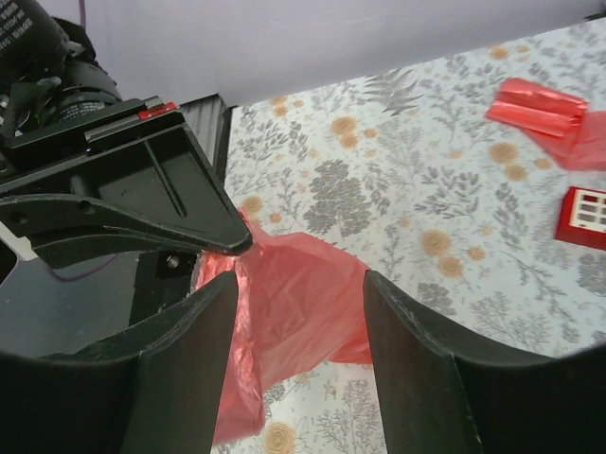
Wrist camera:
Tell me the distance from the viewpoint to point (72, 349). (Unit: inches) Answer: 23.4 in.
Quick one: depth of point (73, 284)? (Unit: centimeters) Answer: 66.3 cm.
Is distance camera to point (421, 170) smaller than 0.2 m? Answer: No.
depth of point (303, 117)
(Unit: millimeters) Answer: 708 mm.
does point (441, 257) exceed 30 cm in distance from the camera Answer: Yes.
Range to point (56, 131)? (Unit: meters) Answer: 0.185 m.
